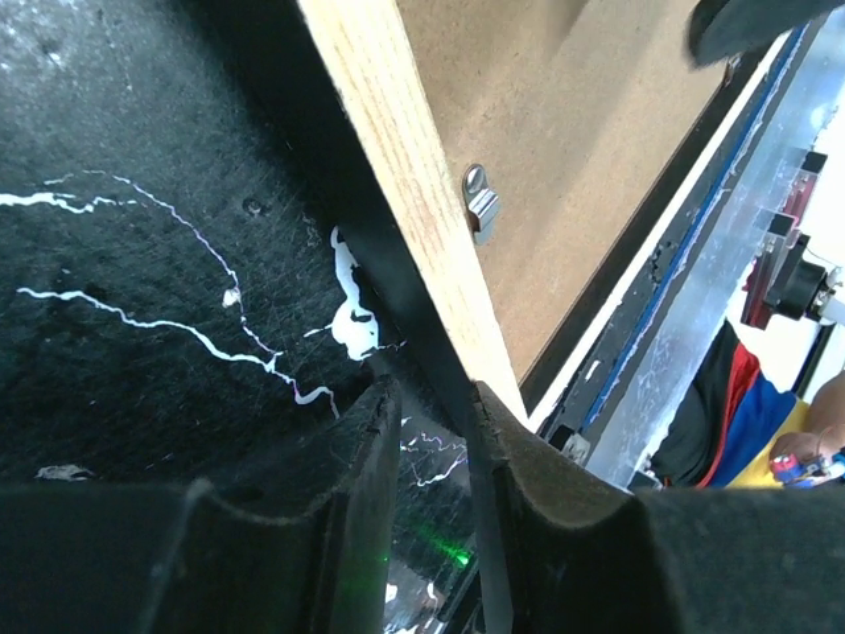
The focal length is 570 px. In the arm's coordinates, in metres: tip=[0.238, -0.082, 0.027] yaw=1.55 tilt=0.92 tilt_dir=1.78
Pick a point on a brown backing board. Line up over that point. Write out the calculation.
Brown backing board: pixel (568, 95)
Where the gripper would land: (430, 390)
Error right in the image ≈ 0.056 m
Error up in the image ≈ 0.061 m
Image right, in the arm's axes = (cos(yaw), sin(yaw)) = (cos(1.55), sin(1.55)) = (0.021, 1.000)
Image up, in the arm's axes = (-sin(yaw), cos(yaw)) = (-1.000, 0.021)
Move = error right · image right + error up · image up = 0.056 · (0.021, 1.000) + 0.061 · (-1.000, 0.021) = (-0.060, 0.057) m
Goal = tip + move = (0.238, -0.082) + (-0.060, 0.057) = (0.178, -0.025) m
Distance to move = √((-0.060)² + 0.057²) = 0.083 m
Lined up before moving (within 0.02 m)? 0.083 ≥ 0.02, so no
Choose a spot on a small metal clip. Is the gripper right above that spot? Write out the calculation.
Small metal clip: pixel (483, 204)
Where the gripper would land: (430, 390)
Error right in the image ≈ 0.019 m
Error up in the image ≈ 0.046 m
Image right, in the arm's axes = (cos(yaw), sin(yaw)) = (cos(1.55), sin(1.55)) = (0.021, 1.000)
Image up, in the arm's axes = (-sin(yaw), cos(yaw)) = (-1.000, 0.021)
Move = error right · image right + error up · image up = 0.019 · (0.021, 1.000) + 0.046 · (-1.000, 0.021) = (-0.046, 0.020) m
Goal = tip + move = (0.238, -0.082) + (-0.046, 0.020) = (0.192, -0.062) m
Distance to move = √((-0.046)² + 0.020²) = 0.050 m
Lined up (within 0.02 m)? 0.050 ≥ 0.02, so no
